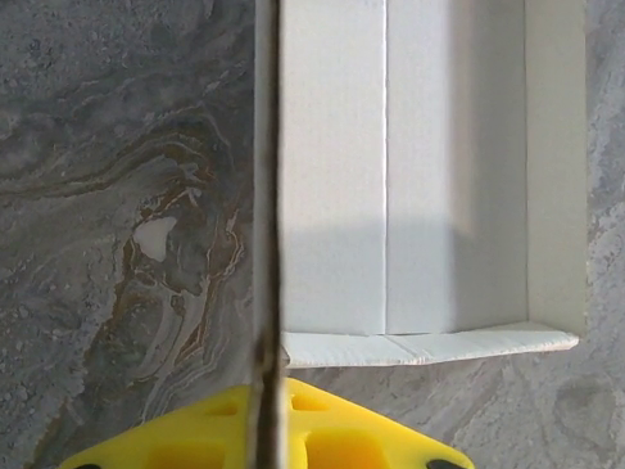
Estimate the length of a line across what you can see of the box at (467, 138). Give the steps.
Real size ≈ 13.6 cm
Edges: (283, 140), (586, 137)
Apparent size = √((586 − 283)² + (140 − 137)²) = 303 px
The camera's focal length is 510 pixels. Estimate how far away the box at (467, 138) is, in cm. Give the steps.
Depth = focal length × real size / apparent size = 510 × 13.6 / 303 = 22.9 cm
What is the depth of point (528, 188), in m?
0.238
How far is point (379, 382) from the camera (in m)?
0.236
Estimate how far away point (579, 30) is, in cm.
22.5
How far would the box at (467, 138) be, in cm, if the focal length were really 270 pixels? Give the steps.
Depth = focal length × real size / apparent size = 270 × 13.6 / 303 = 12.1 cm
